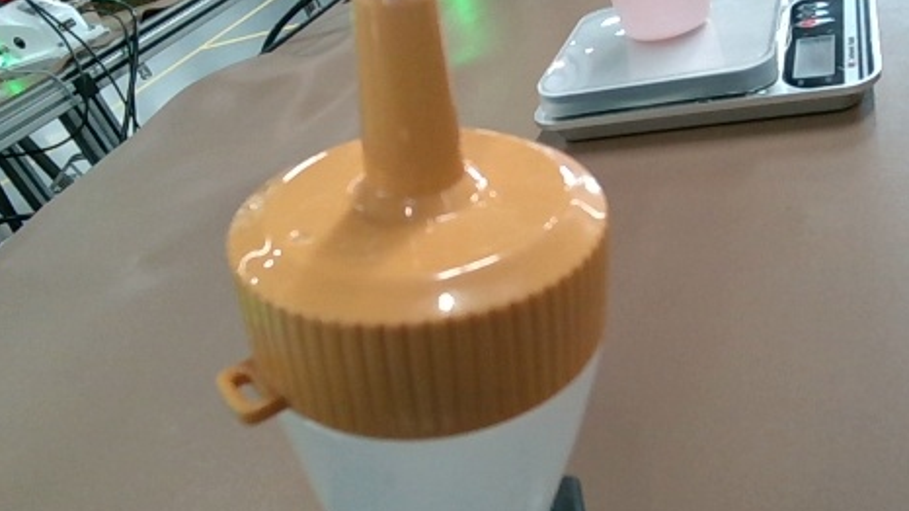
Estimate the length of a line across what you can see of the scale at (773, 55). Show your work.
Actual span ≈ 20.2 cm
Edge pixels: (542, 75), (877, 37)
Span in the image = √((877 - 542)² + (75 - 37)²) = 337 px
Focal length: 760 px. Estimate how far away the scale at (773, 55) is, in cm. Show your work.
Distance from the camera = focal length · actual span / span in the image = 760 · 20.2 / 337 = 45.6 cm
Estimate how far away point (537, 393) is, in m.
0.092
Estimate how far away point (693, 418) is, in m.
0.277
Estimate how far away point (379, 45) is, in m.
0.087
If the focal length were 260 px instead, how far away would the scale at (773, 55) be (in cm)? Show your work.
Distance from the camera = focal length · actual span / span in the image = 260 · 20.2 / 337 = 15.6 cm
